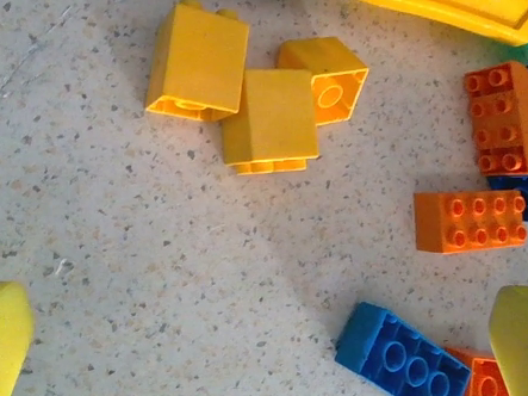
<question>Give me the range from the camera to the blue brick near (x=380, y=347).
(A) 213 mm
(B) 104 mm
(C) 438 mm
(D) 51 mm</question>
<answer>A</answer>
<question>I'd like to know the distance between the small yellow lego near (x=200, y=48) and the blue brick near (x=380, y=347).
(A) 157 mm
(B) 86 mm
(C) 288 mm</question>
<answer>A</answer>
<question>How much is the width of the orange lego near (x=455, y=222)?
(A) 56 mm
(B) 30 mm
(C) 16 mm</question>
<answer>B</answer>
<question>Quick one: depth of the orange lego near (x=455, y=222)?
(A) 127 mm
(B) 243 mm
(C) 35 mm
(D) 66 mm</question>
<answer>B</answer>
